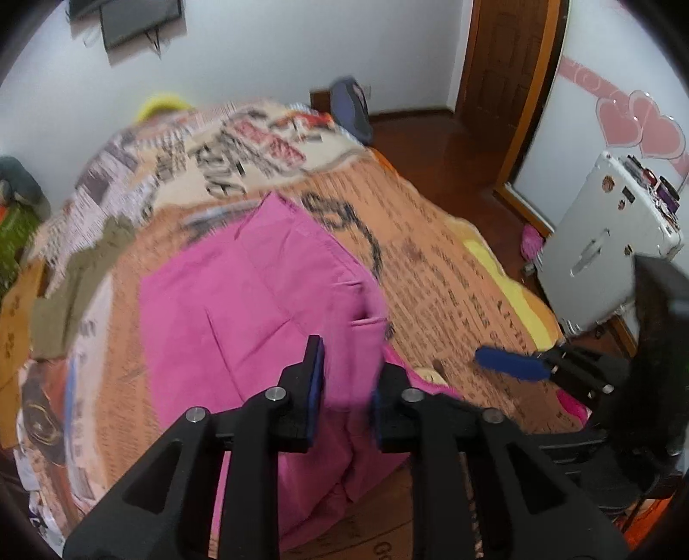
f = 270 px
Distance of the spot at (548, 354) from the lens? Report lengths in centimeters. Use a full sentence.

The distance from the camera to the spot at (548, 354) is 13.8 cm.

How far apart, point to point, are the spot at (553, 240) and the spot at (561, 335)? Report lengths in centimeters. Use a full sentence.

The distance of the spot at (553, 240) from the spot at (561, 335) is about 71.6 cm.

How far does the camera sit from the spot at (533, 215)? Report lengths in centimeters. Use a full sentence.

The z-distance from the camera to the spot at (533, 215) is 102.6 cm.

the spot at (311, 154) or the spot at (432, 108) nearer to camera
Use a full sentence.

Depth-wise, of the spot at (311, 154) and the spot at (432, 108), the nearer is the spot at (311, 154).

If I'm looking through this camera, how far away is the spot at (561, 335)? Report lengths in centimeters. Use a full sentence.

From the look of it, the spot at (561, 335) is 26.0 cm from the camera.

